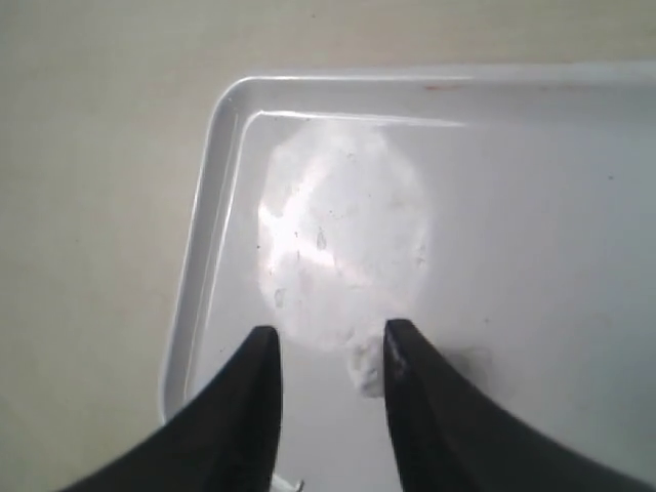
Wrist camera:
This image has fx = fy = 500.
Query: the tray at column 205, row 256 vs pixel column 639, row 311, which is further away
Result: The tray at column 205, row 256.
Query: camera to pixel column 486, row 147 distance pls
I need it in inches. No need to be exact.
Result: 7 in.
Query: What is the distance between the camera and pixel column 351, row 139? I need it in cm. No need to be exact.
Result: 22 cm.
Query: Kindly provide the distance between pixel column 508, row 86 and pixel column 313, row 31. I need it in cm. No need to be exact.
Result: 10 cm.
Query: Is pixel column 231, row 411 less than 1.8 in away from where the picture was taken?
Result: No.
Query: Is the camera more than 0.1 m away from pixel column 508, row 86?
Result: Yes.
